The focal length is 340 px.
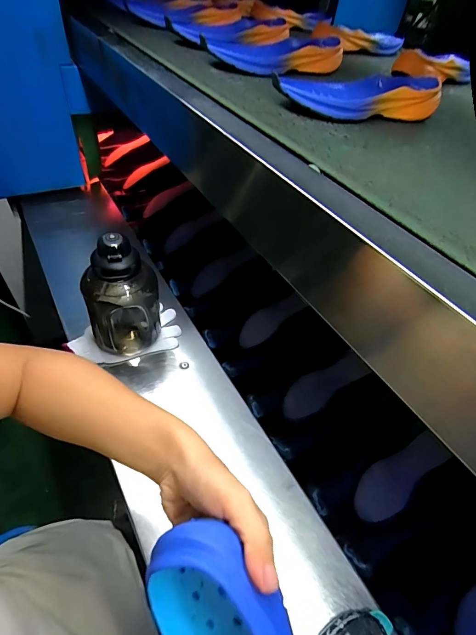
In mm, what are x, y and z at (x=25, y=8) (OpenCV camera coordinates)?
(-277, -403, 448)

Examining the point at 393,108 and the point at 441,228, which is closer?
the point at 441,228

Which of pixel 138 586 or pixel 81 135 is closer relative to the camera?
pixel 138 586

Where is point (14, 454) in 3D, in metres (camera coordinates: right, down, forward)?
(-0.724, 0.442, 1.109)

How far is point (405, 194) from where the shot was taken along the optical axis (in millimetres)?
334

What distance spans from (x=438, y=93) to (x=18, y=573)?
31.05 inches

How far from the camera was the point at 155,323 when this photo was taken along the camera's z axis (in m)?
0.673

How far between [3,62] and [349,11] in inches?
39.81

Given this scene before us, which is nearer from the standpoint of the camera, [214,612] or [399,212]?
[214,612]

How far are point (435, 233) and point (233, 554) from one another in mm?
281

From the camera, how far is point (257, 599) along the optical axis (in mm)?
195

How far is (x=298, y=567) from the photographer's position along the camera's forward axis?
0.452m

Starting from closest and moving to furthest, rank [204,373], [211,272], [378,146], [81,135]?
[378,146]
[204,373]
[211,272]
[81,135]

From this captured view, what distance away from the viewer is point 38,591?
0.342m

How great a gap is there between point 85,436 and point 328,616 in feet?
1.267

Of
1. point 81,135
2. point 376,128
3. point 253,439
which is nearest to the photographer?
point 376,128

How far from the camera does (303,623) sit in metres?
0.413

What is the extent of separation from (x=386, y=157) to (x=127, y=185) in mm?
856

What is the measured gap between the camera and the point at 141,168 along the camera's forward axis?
3.408 ft

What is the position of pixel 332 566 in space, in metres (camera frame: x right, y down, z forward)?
(0.128, 0.336, 0.462)

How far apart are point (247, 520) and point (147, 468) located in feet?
0.323

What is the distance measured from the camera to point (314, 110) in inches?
17.45

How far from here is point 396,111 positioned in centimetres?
47.7
